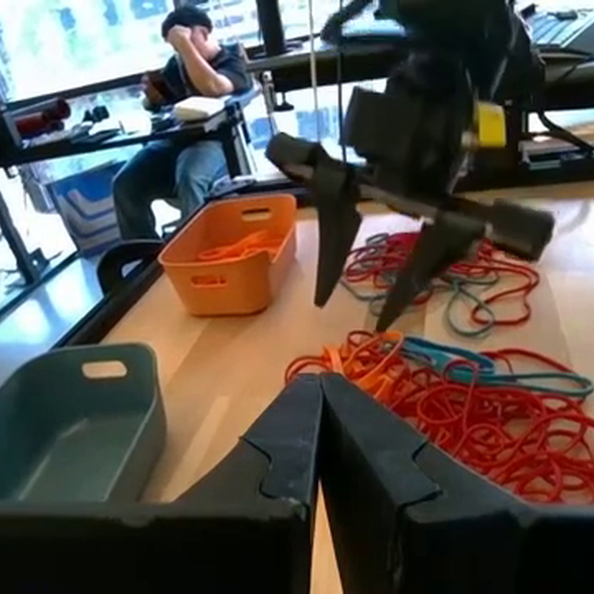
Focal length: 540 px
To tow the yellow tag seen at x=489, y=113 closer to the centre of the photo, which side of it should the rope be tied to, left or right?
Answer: left
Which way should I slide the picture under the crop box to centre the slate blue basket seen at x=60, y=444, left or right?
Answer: right
